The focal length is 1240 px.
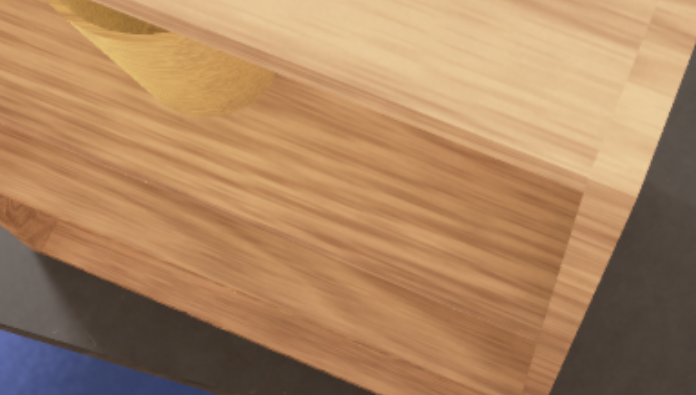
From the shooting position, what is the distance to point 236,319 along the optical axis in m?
0.921

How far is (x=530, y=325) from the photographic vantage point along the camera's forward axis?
492 mm

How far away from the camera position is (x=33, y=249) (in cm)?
95.6

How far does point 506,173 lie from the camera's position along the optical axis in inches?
20.11

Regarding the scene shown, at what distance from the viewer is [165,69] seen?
18.01 inches

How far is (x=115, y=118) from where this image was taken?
0.533m

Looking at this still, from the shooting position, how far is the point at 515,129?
0.301m

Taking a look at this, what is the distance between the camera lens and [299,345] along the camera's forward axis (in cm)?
91.2
